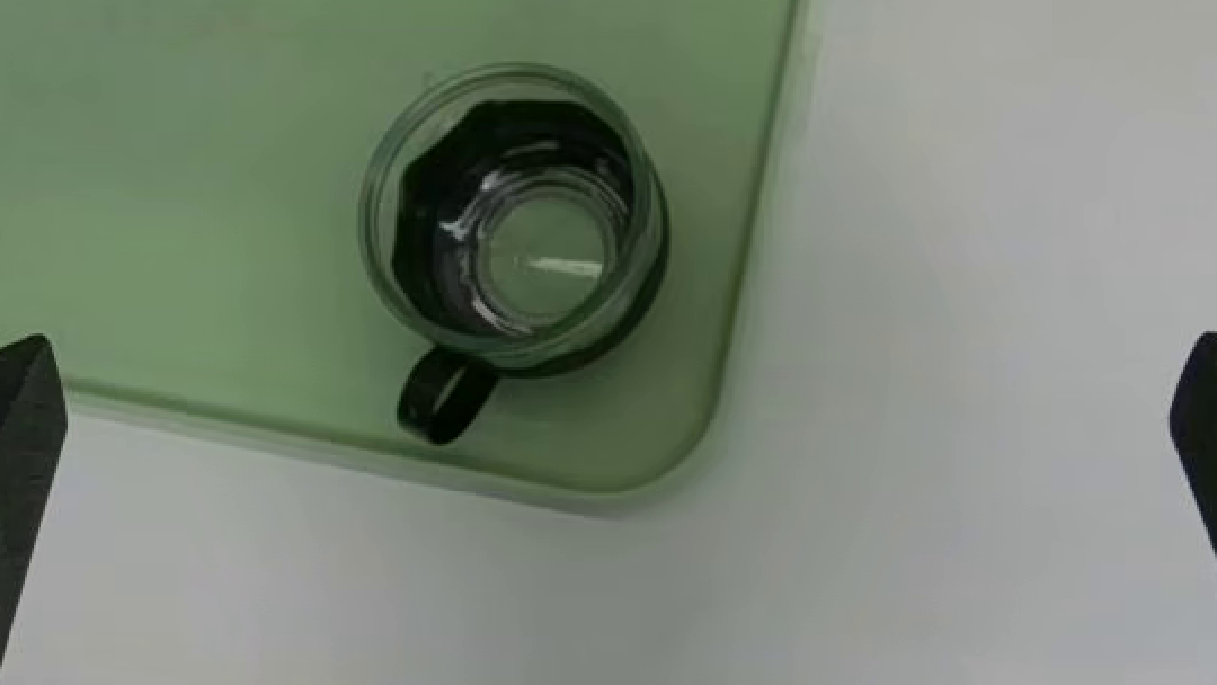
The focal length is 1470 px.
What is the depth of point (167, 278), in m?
0.450
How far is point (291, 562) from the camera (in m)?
0.428
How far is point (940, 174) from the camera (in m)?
0.390
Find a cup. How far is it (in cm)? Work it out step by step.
Pixel: (510, 215)
Edge pixels: (481, 71), (545, 376)
Size in the image = sqrt((545 - 481)^2 + (376 - 71)^2) = 312 px
Actual size: about 8.0 cm
Distance from the camera = focal length * actual size / size in the image = 1470 * 8.0 / 312 = 37.7 cm
